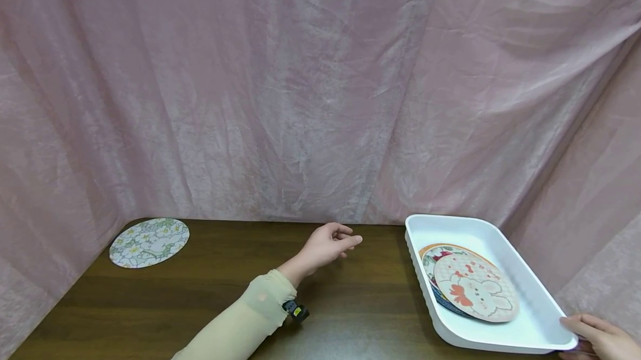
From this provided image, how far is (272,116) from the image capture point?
1.724 feet

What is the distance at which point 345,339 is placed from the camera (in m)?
0.50

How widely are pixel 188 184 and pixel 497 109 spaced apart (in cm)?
71.7

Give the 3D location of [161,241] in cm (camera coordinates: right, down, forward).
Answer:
(-41.8, 17.8, 67.6)

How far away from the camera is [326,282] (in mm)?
599

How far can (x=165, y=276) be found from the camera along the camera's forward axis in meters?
0.59

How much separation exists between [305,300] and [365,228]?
12.04 inches

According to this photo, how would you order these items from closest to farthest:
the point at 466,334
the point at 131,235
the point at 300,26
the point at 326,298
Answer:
the point at 300,26
the point at 466,334
the point at 326,298
the point at 131,235

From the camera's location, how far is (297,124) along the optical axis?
0.53 m

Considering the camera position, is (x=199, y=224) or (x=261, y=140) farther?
(x=199, y=224)

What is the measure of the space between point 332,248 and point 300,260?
0.222ft

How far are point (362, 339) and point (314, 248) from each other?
212 mm

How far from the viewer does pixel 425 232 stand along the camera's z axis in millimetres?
712

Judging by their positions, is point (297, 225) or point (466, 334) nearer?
point (466, 334)

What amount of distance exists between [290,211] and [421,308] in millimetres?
399

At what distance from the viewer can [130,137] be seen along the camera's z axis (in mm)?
570

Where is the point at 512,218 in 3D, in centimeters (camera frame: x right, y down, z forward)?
(53.0, 11.7, 73.3)

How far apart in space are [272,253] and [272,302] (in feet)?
0.77

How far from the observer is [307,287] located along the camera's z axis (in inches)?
22.98

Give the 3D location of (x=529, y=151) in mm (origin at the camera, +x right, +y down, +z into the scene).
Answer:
(488, -74, 620)

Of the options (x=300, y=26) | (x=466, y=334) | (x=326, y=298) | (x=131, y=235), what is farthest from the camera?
(x=131, y=235)

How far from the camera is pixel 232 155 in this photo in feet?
2.04

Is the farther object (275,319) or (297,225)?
(297,225)
